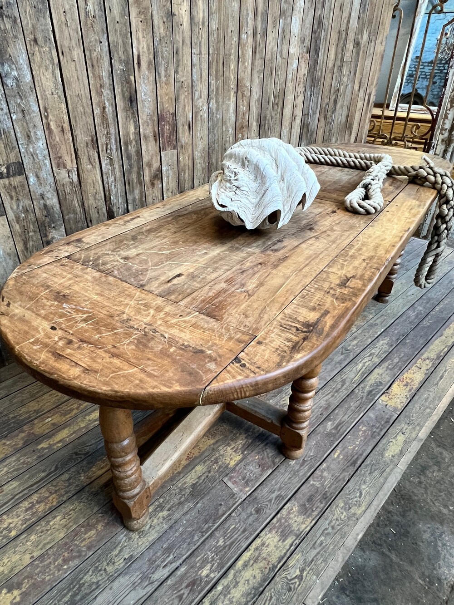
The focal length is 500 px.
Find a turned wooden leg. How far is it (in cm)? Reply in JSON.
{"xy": [125, 466], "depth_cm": 228.1}
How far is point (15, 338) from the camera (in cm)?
189.6
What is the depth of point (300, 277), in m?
2.324
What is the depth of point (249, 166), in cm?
270.8
